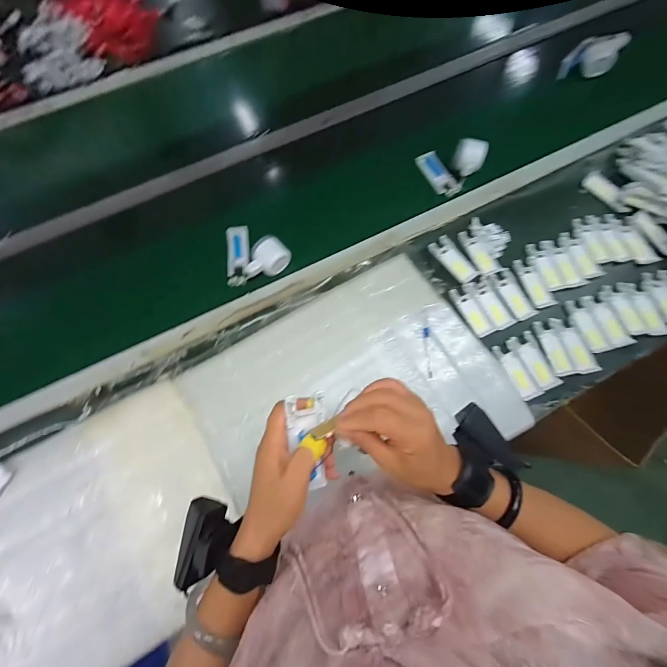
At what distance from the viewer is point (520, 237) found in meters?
0.67

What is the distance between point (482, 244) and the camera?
0.67 m

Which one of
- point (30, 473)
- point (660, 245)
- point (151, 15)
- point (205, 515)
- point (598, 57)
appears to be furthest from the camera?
point (151, 15)

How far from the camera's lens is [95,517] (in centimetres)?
51.6

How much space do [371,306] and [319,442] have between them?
0.36m

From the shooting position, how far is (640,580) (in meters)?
0.23

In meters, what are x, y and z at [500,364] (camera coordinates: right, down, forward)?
(0.297, 0.055, 0.591)

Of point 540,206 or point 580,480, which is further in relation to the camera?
point 580,480

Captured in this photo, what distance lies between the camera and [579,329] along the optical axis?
1.973 ft

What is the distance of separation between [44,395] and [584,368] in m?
0.95

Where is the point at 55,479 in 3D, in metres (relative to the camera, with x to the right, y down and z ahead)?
(-0.446, 0.235, 0.536)

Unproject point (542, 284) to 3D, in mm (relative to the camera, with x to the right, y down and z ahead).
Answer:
(405, -95, 647)

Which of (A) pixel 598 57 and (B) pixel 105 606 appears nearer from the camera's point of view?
(B) pixel 105 606

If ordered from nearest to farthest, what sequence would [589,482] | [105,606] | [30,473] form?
[105,606], [30,473], [589,482]

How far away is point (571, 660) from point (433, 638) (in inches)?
2.84

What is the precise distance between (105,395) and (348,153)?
2.372ft

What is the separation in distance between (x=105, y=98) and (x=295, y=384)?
878mm

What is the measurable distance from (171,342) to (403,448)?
48.8 cm

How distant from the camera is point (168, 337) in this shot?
2.016 feet

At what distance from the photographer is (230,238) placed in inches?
26.44

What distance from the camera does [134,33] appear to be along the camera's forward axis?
84.8cm

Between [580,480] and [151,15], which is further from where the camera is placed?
[580,480]

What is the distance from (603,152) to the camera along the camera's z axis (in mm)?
719
